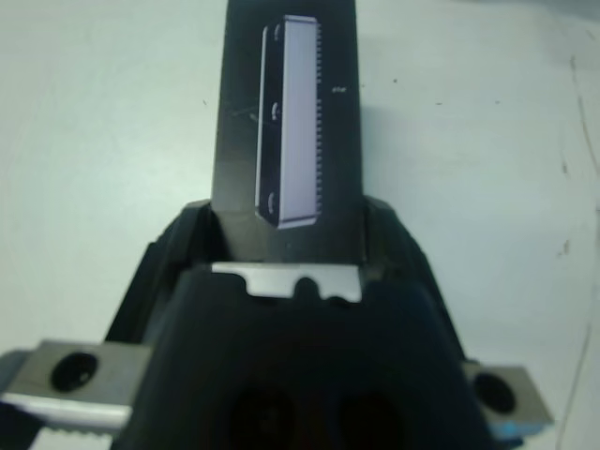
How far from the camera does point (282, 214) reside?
0.101 meters

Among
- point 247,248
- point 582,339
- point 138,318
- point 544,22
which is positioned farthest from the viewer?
point 544,22

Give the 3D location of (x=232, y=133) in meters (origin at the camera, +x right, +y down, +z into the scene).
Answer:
(-0.020, -0.036, 0.108)

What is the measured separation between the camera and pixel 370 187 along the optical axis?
0.173 metres

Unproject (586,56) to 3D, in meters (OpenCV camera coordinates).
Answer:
(0.203, -0.114, 0.173)

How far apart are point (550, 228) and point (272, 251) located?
0.177m

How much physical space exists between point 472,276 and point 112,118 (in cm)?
25.4

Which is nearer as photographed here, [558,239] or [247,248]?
[247,248]

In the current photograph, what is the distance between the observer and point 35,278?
0.601ft

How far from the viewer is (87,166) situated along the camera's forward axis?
18.9 centimetres

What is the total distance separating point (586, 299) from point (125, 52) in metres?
0.340

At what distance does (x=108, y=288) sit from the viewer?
0.587 ft

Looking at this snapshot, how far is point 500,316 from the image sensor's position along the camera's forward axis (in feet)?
0.524

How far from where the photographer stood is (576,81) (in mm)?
172

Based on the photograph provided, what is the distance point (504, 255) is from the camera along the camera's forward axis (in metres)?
0.163

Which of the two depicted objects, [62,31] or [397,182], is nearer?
[397,182]

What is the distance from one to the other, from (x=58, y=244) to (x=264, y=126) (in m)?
0.171

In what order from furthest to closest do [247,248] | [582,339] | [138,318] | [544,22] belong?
[544,22] > [582,339] > [247,248] > [138,318]

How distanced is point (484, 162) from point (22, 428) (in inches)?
8.83

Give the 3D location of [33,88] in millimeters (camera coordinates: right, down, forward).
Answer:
(-186, -102, 200)

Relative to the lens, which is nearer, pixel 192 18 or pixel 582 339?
pixel 582 339

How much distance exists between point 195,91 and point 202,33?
44 mm

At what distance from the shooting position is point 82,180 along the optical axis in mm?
188
